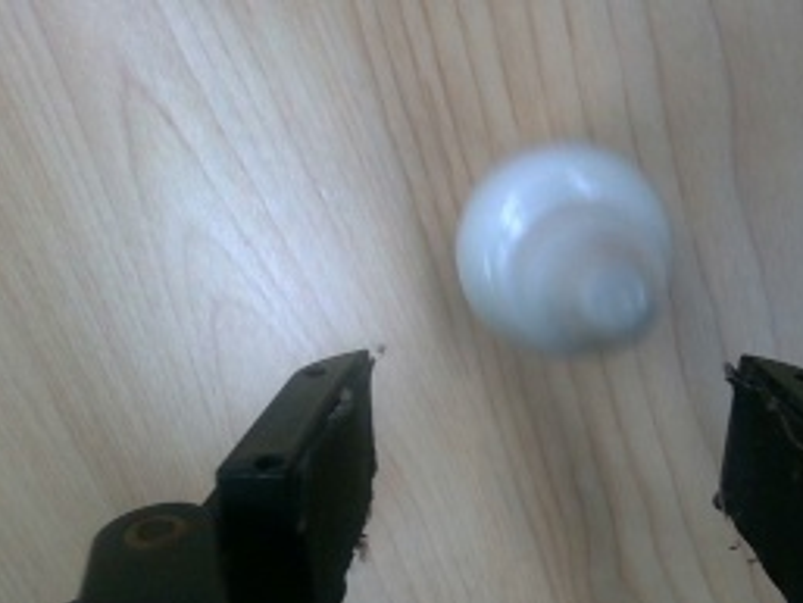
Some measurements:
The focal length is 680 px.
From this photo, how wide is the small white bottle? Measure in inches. 1.8
